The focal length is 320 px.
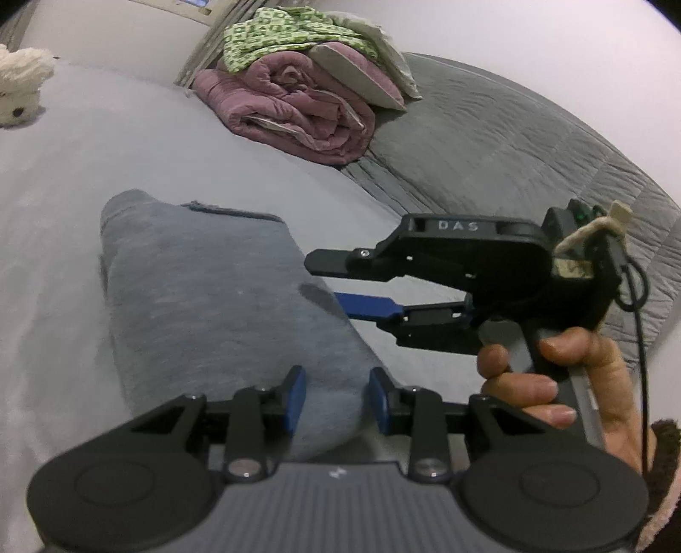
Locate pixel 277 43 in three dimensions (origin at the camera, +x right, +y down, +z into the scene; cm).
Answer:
(-17.6, -75.4, 70.4)

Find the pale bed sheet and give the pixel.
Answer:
[64, 191]

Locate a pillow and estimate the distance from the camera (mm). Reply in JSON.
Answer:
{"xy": [362, 72], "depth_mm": 782}

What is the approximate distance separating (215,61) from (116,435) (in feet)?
7.52

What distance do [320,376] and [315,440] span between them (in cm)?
3.4

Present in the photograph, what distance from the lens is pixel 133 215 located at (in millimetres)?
170

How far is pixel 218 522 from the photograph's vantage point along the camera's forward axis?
44 millimetres

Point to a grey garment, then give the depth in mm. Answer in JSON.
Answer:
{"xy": [212, 297], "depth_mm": 159}

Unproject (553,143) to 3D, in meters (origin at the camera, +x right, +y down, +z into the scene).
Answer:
(0.622, -0.451, 0.682)

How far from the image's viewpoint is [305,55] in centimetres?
73.6

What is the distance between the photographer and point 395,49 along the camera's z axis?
78.8 cm

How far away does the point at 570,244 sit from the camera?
148 mm

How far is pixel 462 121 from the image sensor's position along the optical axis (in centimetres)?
85.9

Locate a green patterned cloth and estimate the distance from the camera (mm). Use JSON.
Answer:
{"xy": [280, 38], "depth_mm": 703}

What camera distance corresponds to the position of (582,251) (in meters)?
0.15

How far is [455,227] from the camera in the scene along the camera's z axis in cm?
14.8

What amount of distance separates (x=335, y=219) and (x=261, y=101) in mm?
475

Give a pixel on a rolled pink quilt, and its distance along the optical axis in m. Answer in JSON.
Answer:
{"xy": [297, 114], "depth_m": 0.817}

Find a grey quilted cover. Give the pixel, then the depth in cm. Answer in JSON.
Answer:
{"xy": [510, 161], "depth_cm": 75.0}

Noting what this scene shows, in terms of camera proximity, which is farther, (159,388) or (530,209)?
(530,209)

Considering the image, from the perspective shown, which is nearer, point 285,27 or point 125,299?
point 125,299

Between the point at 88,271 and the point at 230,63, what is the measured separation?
0.91 meters

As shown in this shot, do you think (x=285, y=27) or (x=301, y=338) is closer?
(x=301, y=338)
